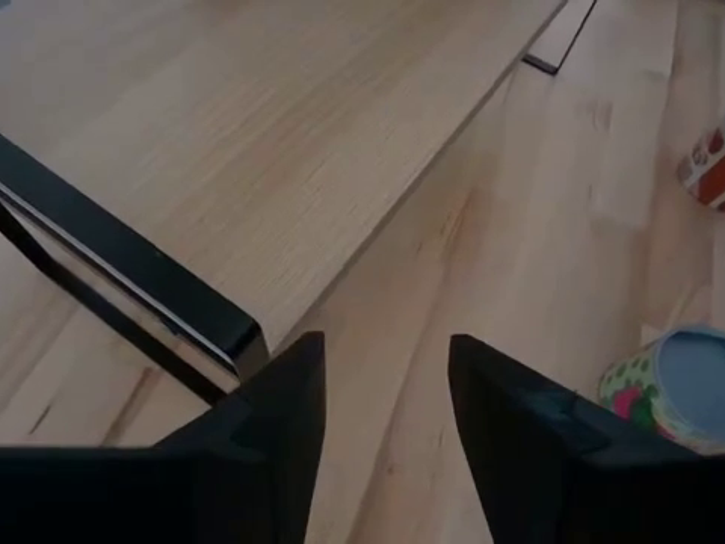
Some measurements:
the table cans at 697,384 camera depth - 26.3 centimetres
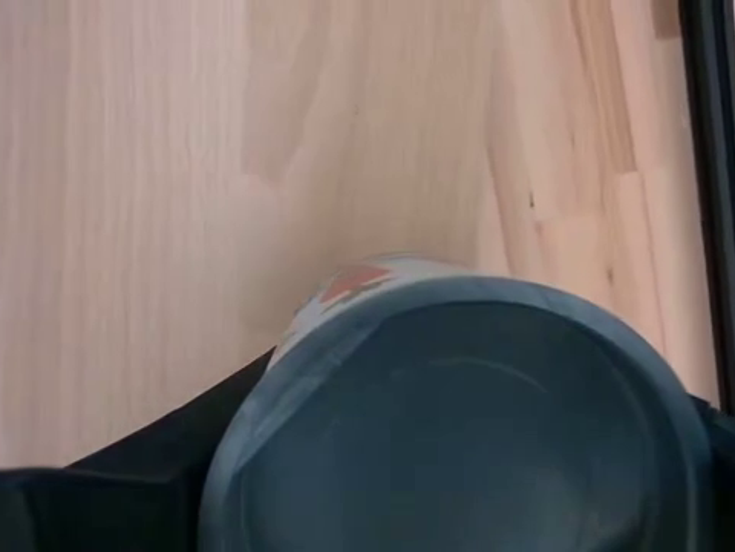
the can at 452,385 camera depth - 7.6 centimetres
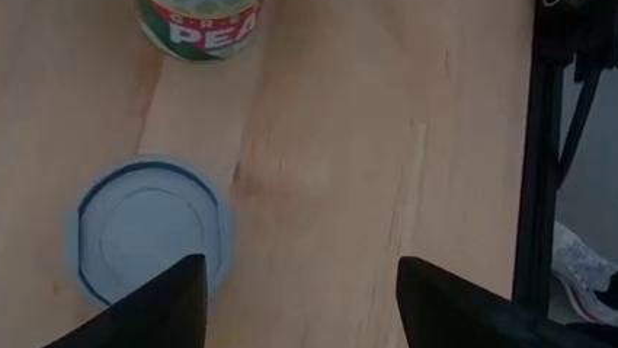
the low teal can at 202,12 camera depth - 19.0 centimetres
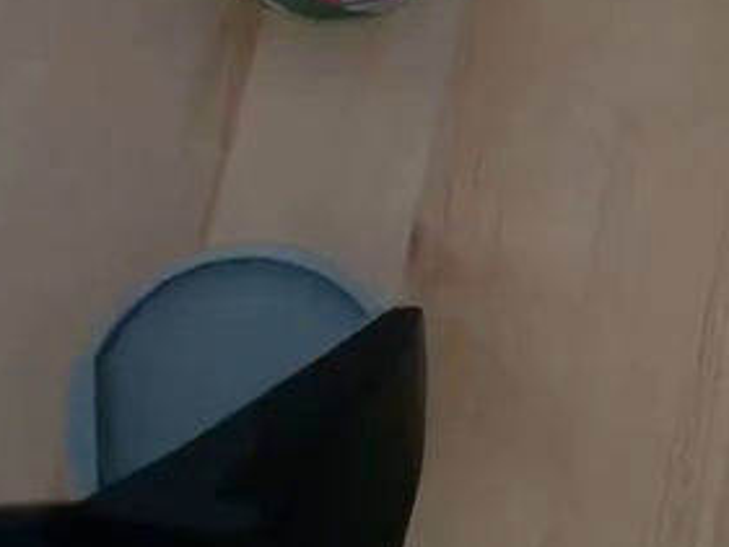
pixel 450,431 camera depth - 20.7 centimetres
